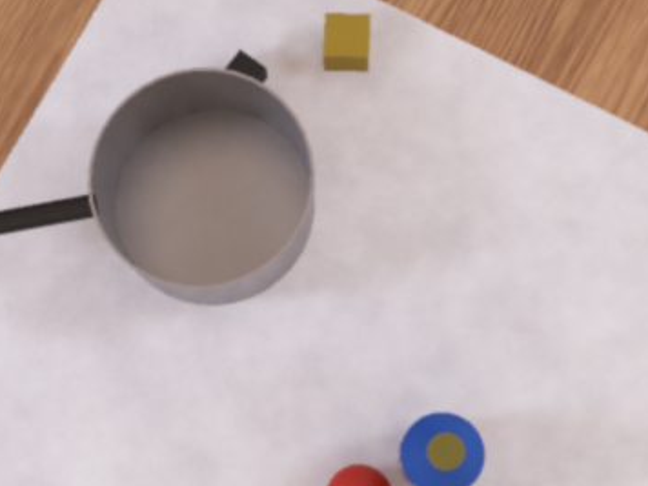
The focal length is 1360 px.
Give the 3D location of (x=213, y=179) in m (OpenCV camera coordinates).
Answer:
(-0.106, -0.061, 1.299)

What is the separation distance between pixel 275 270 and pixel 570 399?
29.3 centimetres

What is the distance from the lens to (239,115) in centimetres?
131.1

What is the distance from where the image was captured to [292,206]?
1292 millimetres

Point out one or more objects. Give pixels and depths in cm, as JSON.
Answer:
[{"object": "bottle", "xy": [441, 454], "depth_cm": 110.4}, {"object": "block", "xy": [346, 40], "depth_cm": 128.2}, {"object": "pot", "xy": [184, 188], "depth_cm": 129.8}]

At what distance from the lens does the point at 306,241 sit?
4.198ft

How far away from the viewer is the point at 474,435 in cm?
114.3

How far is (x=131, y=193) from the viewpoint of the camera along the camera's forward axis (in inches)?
51.12

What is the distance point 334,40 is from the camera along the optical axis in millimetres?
1282

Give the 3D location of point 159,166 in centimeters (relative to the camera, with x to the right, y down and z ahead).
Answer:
(-15.9, -7.4, 130.3)

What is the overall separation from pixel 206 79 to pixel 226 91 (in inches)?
1.39

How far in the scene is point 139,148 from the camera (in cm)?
130.7

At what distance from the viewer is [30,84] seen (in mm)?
2052
